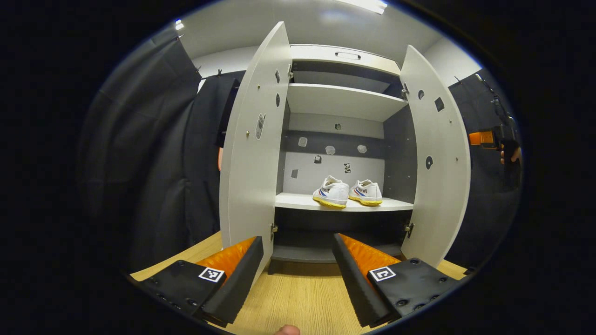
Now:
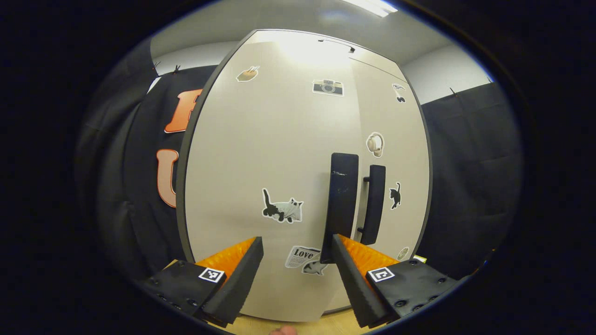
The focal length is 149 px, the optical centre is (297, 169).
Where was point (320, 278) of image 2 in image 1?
hidden
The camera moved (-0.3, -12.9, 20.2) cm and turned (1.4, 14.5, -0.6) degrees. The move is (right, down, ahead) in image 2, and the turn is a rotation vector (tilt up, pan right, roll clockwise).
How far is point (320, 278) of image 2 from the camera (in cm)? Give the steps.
In image 1: hidden, so can't triangulate
Depth ≈ 19.8 cm
